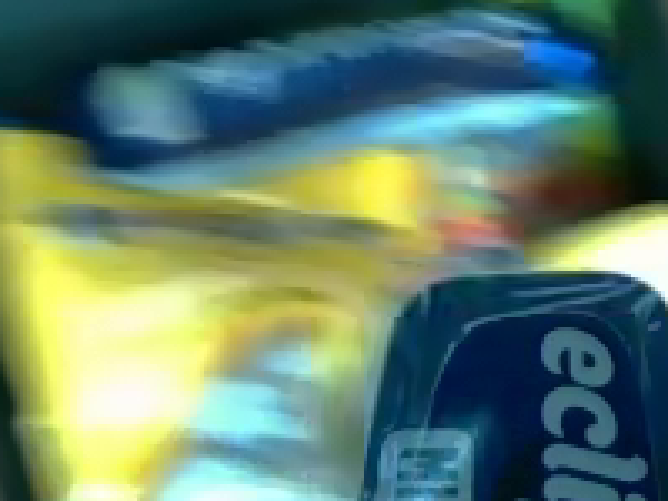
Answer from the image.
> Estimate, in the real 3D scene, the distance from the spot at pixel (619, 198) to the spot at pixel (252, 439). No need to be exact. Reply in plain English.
The distance is about 14 centimetres.
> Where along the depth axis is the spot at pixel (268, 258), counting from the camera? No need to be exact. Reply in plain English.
The camera is 27 centimetres from the spot at pixel (268, 258).
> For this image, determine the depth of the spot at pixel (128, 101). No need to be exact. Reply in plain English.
Estimated at 29 centimetres.
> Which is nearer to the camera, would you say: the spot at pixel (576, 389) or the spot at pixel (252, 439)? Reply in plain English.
Going with the spot at pixel (576, 389).
